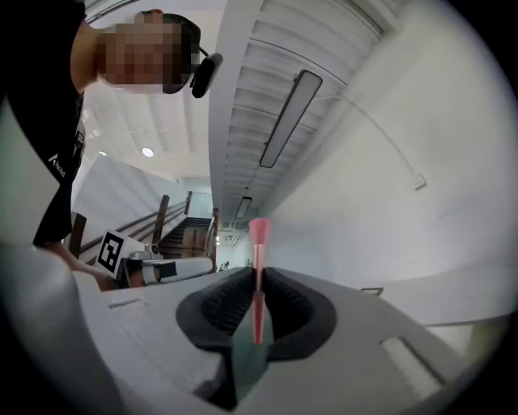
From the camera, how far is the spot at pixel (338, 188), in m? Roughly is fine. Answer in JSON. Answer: {"value_m": 1.2}
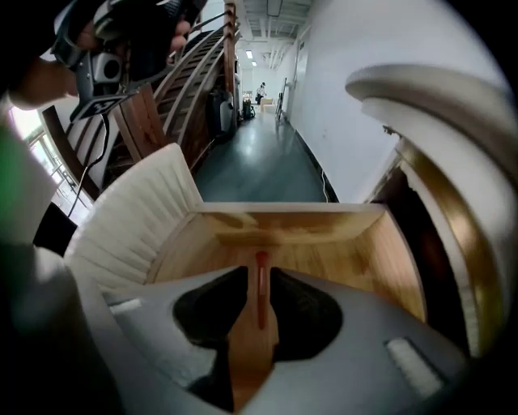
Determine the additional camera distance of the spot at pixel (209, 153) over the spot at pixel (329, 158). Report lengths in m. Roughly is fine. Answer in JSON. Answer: {"value_m": 0.3}
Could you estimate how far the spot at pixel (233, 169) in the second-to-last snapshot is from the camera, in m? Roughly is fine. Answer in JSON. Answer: {"value_m": 2.3}
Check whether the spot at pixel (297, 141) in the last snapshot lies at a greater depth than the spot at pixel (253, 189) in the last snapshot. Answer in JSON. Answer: {"value": true}
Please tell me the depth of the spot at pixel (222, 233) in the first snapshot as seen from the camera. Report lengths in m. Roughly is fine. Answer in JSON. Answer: {"value_m": 4.8}
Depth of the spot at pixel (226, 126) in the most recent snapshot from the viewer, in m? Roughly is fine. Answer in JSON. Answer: {"value_m": 1.6}
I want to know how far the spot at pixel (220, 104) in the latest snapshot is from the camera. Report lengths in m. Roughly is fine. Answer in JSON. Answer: {"value_m": 1.3}
